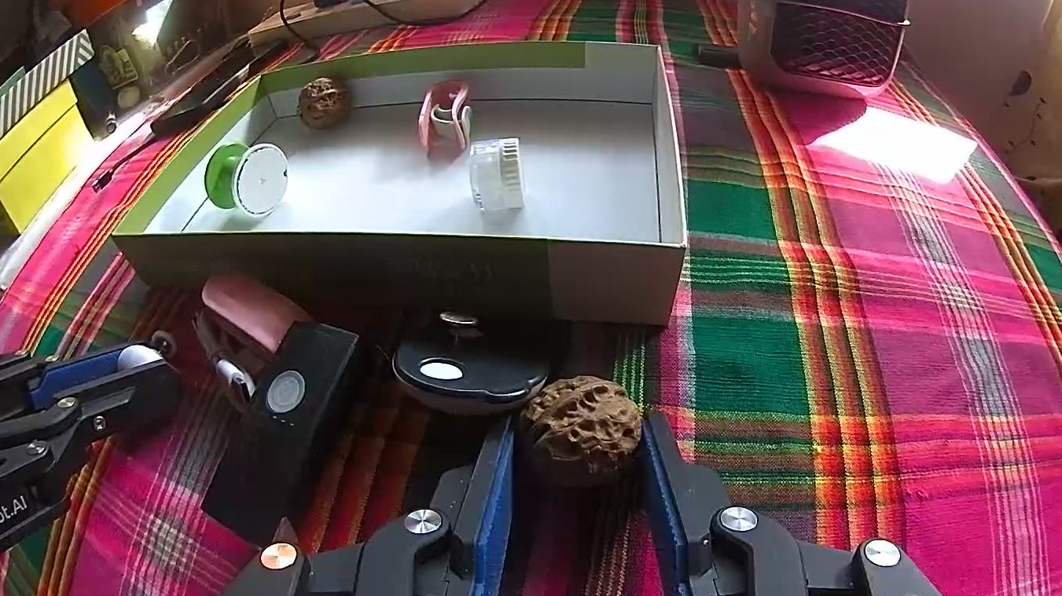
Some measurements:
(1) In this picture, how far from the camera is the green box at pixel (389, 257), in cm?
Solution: 13.7 cm.
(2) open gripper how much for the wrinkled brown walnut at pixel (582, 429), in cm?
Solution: 2.8 cm.
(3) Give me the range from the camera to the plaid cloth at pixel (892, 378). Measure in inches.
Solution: 5.4 in.
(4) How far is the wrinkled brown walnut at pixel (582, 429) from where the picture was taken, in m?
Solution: 0.108 m.
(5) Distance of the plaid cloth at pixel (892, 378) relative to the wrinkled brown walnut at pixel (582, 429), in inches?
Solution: 4.3 in.
